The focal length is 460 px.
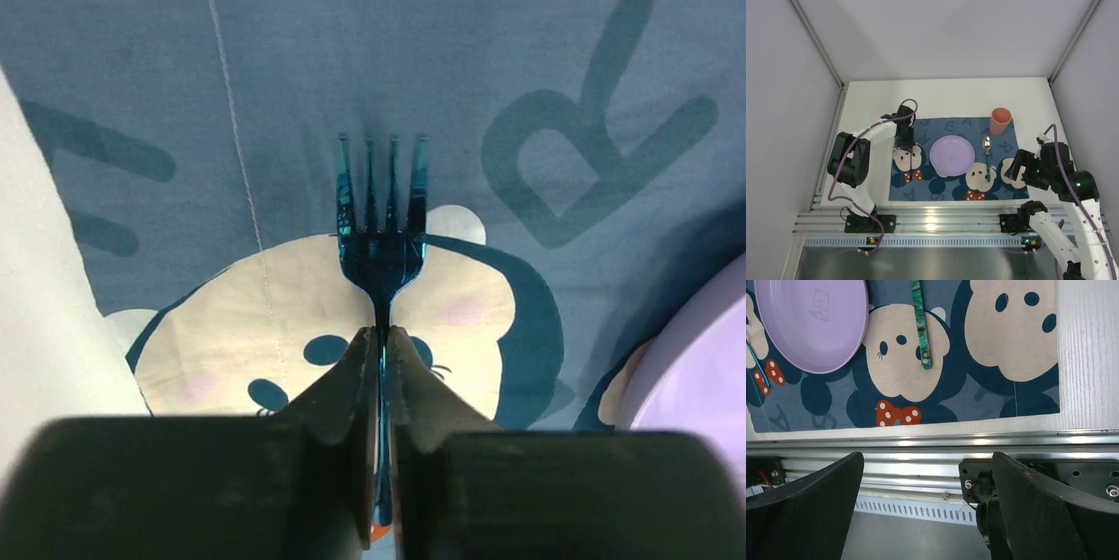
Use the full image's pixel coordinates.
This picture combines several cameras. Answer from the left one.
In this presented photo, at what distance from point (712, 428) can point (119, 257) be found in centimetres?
25.7

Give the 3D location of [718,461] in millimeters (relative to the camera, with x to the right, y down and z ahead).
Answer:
(24, 13, 31)

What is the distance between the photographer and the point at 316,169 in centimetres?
12.0

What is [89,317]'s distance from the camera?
0.461 feet

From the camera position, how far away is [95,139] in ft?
0.361

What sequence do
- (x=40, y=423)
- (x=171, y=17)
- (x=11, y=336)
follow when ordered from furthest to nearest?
(x=40, y=423) → (x=11, y=336) → (x=171, y=17)

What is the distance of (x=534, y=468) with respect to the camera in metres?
0.031

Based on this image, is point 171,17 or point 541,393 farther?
point 541,393

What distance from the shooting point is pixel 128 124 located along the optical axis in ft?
0.357

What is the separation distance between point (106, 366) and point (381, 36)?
5.29 inches

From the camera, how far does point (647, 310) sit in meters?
0.164

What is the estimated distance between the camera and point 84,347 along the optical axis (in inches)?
5.79

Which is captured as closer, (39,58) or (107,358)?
(39,58)

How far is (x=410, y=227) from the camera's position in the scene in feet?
0.418

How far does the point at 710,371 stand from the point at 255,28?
0.684ft

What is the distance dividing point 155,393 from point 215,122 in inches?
4.04

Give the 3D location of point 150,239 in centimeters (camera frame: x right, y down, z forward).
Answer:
(-6.4, -1.2, 12.7)
